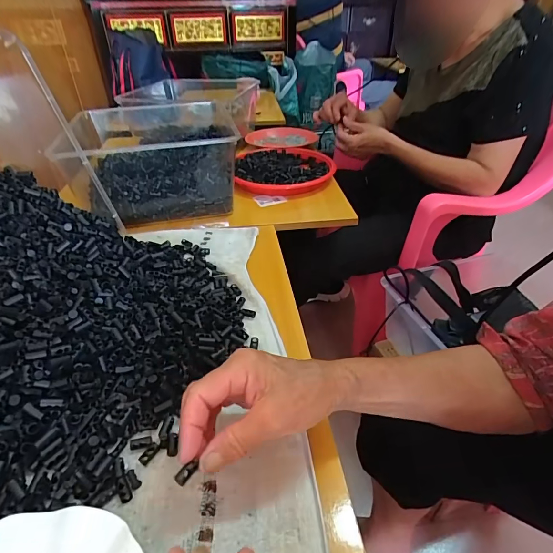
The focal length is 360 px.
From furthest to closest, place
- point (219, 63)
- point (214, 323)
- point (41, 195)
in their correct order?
point (219, 63) > point (41, 195) > point (214, 323)

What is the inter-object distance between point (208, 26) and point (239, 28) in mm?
161

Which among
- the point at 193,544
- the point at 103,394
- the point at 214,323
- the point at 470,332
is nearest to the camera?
the point at 193,544

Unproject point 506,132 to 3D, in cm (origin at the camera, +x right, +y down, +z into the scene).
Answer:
(45.3, -28.4, 71.1)

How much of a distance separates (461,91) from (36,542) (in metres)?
0.954

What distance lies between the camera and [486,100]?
2.334ft

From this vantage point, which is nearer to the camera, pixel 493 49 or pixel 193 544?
pixel 193 544

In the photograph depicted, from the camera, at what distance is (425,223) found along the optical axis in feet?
2.348

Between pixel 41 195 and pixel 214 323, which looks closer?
pixel 214 323

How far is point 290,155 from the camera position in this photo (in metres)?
0.877

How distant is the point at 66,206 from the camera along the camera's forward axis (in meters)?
0.477

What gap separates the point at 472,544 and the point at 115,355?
2.289ft

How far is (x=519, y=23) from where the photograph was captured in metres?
0.672

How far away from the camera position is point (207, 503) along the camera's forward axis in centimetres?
28.6

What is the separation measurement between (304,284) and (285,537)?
690mm

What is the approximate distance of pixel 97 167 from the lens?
2.374 feet

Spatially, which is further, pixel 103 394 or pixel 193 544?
pixel 103 394

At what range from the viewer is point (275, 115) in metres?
1.680

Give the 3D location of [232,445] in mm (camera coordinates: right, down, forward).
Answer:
(-32, 122, 261)

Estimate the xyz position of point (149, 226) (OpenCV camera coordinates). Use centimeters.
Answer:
(-22.6, -8.9, 64.6)

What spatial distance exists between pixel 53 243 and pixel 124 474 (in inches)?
11.20

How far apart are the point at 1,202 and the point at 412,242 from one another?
0.689 meters

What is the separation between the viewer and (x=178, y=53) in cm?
194.3
